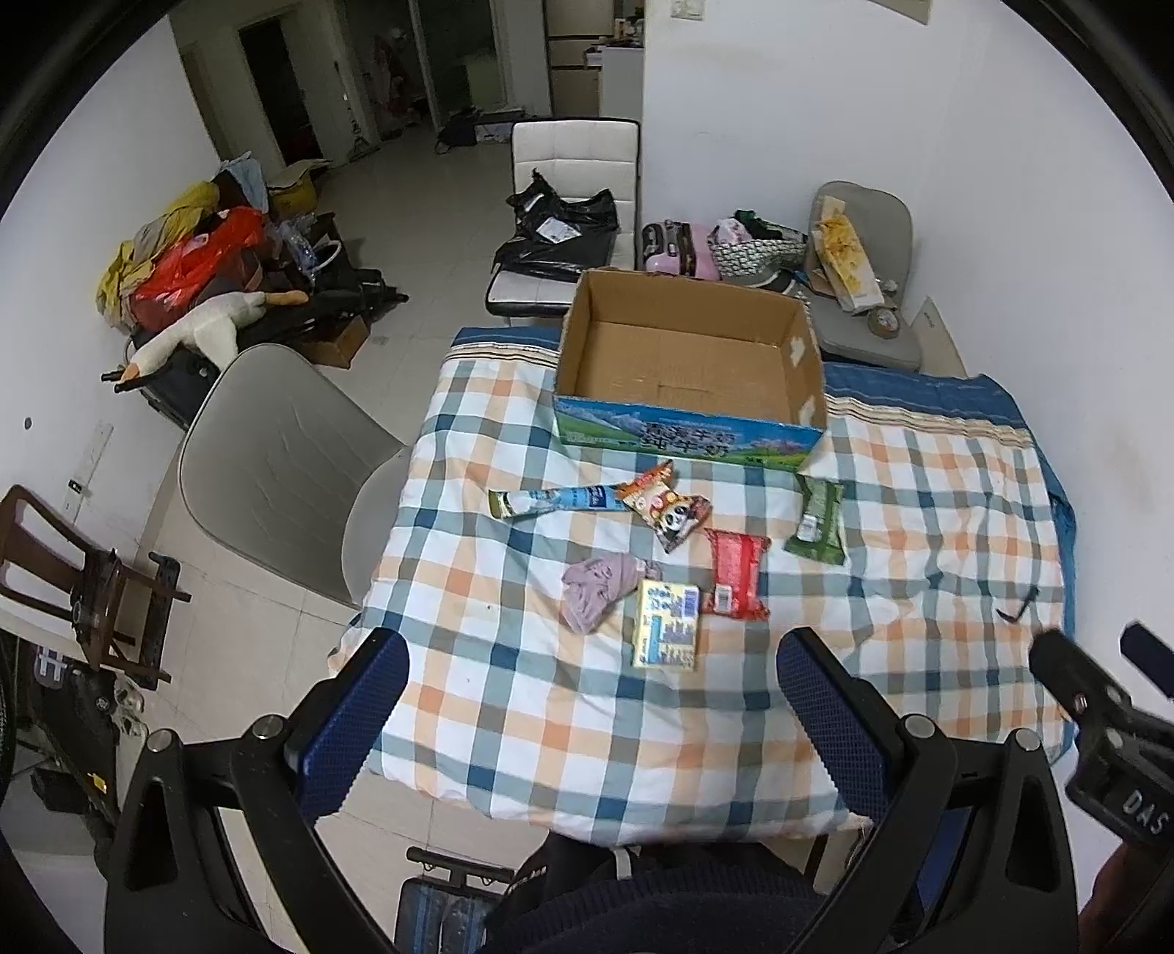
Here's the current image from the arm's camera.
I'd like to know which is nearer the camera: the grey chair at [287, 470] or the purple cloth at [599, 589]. Between the grey chair at [287, 470] and the purple cloth at [599, 589], the lens is nearest to the purple cloth.
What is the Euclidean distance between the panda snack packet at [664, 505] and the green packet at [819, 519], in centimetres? Between the panda snack packet at [664, 505] and the green packet at [819, 519], the distance is 20.5 centimetres.
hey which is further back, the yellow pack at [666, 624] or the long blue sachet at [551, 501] As for the yellow pack at [666, 624] and the long blue sachet at [551, 501], the farther away is the long blue sachet.
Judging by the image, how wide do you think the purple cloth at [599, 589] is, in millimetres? The width of the purple cloth at [599, 589] is 67 millimetres.
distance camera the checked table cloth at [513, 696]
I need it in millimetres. The depth of the checked table cloth at [513, 696] is 465 millimetres.
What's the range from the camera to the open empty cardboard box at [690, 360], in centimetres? Seen from the camera, the open empty cardboard box at [690, 360] lies at a depth of 68.1 centimetres.
